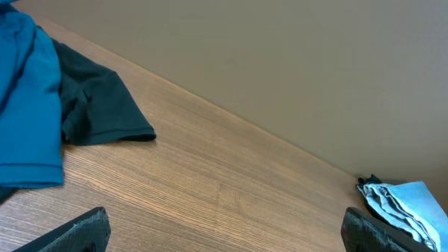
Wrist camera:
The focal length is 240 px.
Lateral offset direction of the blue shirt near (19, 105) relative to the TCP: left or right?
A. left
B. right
A.
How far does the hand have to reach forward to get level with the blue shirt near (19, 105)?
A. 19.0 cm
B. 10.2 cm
A.
